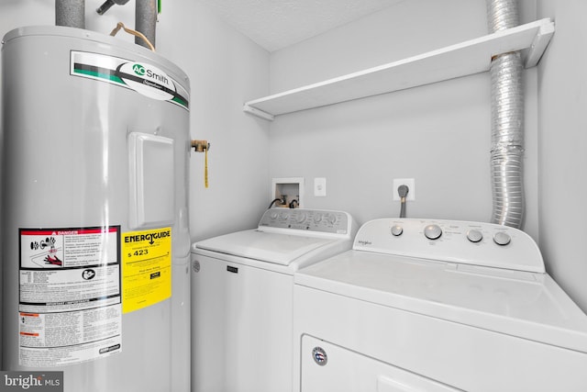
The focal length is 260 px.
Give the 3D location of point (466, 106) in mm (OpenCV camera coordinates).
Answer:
(876, -456, 1296)

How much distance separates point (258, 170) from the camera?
1.92 meters

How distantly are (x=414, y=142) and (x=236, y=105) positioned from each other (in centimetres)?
115

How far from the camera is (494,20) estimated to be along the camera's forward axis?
3.58 feet

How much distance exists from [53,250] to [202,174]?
3.07ft

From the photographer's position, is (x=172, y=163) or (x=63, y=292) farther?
(x=172, y=163)

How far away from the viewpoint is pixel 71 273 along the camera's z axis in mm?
617

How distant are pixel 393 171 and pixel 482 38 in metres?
0.70

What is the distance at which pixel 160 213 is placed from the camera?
75 centimetres

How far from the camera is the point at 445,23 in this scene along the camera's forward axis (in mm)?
1349

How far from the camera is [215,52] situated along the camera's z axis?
1.59m

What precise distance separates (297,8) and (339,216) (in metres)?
1.25

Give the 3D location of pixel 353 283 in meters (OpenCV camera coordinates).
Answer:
(0.19, 0.27, 0.80)

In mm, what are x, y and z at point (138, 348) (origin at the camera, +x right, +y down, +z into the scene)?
(-436, 429, 721)

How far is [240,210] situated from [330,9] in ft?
4.51

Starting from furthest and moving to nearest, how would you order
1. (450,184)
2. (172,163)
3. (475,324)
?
(450,184) → (172,163) → (475,324)

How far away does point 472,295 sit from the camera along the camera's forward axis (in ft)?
2.35

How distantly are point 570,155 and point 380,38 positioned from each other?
118 centimetres

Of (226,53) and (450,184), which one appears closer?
(450,184)

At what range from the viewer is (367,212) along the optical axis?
1.59m

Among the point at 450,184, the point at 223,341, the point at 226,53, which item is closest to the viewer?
the point at 223,341

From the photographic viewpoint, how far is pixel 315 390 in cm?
85

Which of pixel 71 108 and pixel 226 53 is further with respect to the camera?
pixel 226 53
